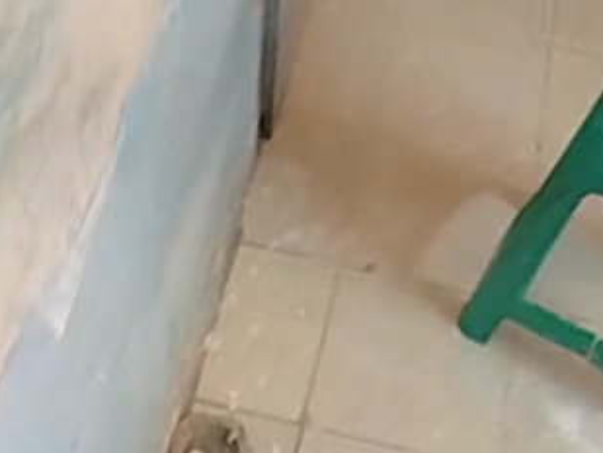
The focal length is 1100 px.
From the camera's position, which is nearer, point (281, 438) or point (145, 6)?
point (145, 6)

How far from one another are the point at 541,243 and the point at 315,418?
0.432m

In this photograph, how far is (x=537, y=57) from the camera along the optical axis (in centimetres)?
220.6

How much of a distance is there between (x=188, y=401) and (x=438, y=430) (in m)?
0.385

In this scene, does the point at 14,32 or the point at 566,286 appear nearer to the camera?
the point at 14,32

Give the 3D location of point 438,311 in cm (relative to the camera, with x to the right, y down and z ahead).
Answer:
(22.2, 13.8, 179.0)

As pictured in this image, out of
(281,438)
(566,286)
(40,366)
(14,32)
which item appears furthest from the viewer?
(566,286)

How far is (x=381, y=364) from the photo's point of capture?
1.722 metres

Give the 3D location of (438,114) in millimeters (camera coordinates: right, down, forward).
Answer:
(255, -209, 2063)

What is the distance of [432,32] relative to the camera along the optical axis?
216.5 cm

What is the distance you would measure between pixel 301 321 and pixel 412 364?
7.65 inches

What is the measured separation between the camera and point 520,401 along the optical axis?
5.592 feet

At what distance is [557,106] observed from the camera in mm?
2145

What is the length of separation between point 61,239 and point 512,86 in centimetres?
141.7

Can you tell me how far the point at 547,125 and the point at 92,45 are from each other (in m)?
1.420

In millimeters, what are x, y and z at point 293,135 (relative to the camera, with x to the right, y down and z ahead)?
(-14, -166, 2023)

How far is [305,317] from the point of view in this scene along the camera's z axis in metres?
1.782

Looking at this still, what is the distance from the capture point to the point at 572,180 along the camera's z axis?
4.960 feet

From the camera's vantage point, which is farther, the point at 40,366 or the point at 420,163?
the point at 420,163

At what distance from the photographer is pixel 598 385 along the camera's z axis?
1668mm

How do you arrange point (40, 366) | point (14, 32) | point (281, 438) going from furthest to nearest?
point (281, 438)
point (40, 366)
point (14, 32)

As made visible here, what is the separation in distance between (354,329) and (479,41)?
2.393 feet

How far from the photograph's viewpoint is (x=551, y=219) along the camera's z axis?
1544 mm
